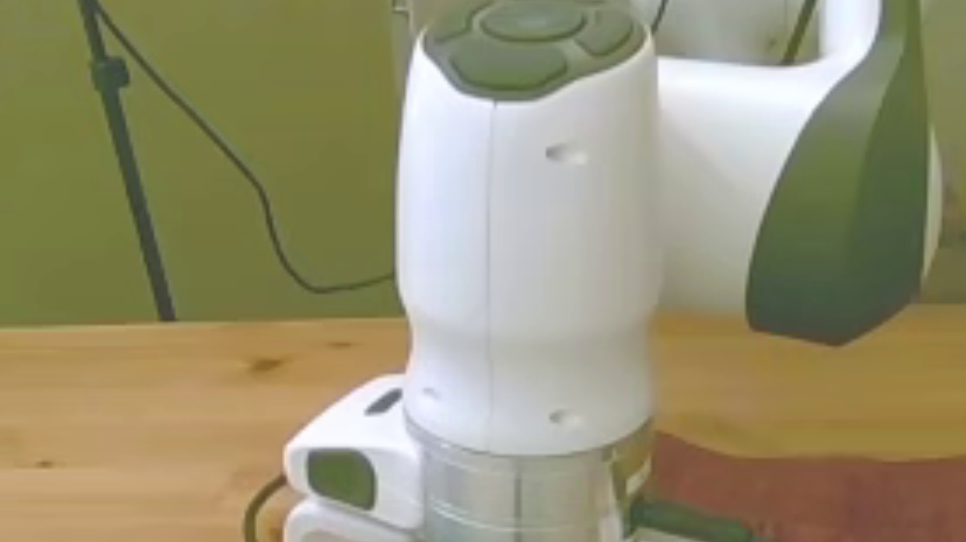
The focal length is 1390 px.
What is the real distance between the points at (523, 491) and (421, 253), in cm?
8.4
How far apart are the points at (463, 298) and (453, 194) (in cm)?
3.3
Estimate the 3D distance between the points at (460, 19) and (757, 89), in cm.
11.6
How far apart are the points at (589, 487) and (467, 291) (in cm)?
8.0
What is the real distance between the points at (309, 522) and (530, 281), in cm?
16.2
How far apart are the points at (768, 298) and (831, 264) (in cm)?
2.9
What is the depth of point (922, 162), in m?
0.474
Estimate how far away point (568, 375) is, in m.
0.438
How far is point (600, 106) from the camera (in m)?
0.404
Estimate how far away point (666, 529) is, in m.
0.476
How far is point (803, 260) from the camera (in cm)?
47.3
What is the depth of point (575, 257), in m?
0.415
